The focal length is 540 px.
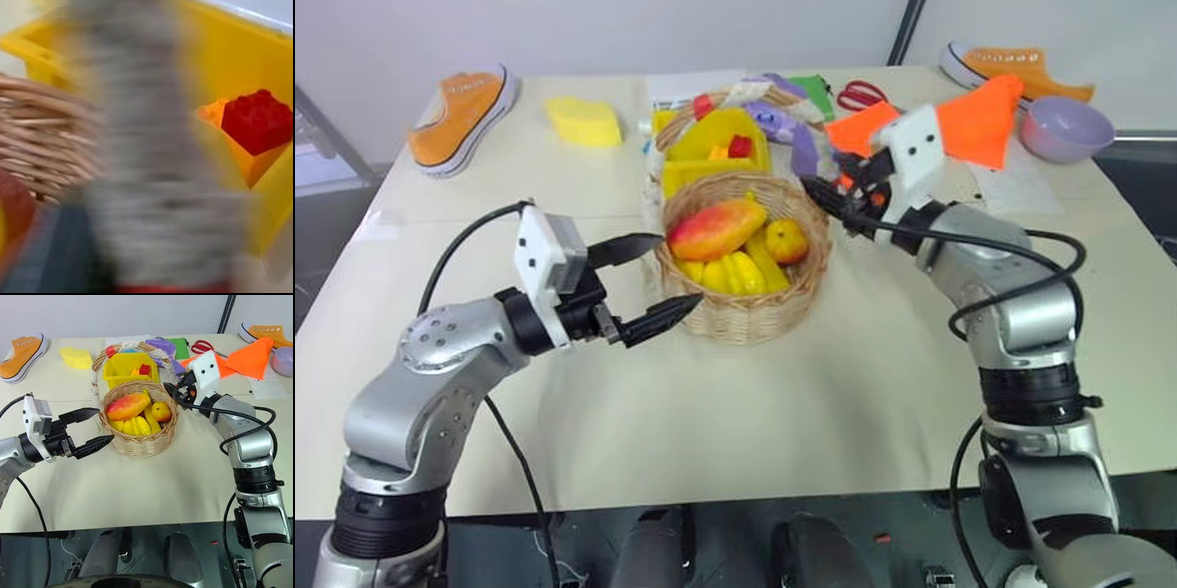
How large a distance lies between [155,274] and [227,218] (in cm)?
1.2

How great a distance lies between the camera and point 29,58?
0.334 meters

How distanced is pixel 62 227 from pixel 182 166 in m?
0.021

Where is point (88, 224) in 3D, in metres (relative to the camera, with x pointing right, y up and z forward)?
(-0.008, -0.011, 0.078)

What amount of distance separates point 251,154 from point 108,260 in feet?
0.830

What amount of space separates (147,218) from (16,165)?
0.181 meters

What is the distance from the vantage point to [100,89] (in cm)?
6.6

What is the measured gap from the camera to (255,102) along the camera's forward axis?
1.125ft

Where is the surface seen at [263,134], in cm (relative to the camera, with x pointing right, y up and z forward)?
(6.9, 0.7, 31.8)

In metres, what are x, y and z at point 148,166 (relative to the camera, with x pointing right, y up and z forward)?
(0.000, -0.003, 0.067)

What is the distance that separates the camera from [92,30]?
65mm

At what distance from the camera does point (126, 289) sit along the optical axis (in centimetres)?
7.1

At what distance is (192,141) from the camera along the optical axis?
69 mm

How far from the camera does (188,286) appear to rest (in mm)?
68

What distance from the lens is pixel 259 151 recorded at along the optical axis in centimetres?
31.8

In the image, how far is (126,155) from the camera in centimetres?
6.7

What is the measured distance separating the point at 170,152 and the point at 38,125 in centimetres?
17.3

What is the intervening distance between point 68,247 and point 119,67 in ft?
0.085
